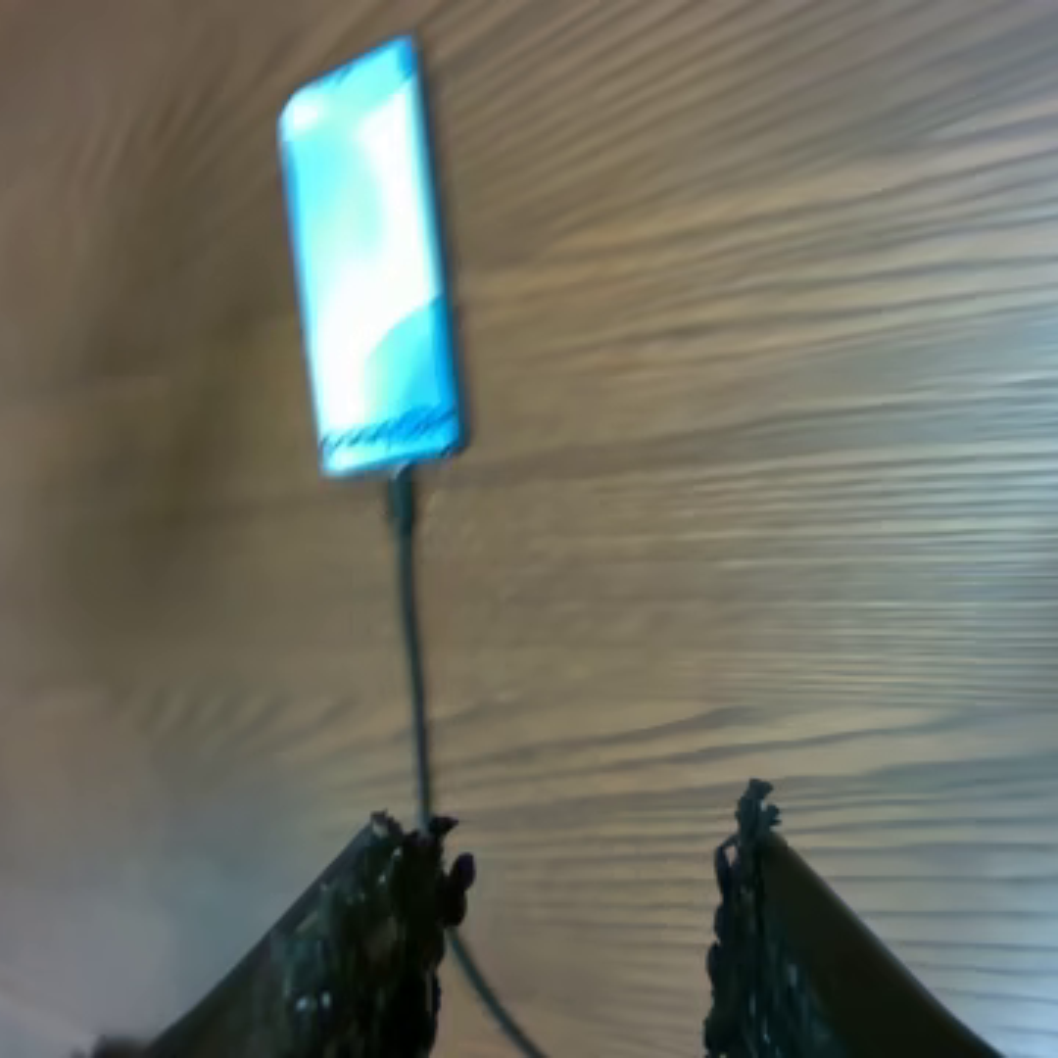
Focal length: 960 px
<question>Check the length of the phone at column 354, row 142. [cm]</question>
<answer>15.7 cm.</answer>
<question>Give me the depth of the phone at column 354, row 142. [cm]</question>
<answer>Around 37.1 cm.</answer>
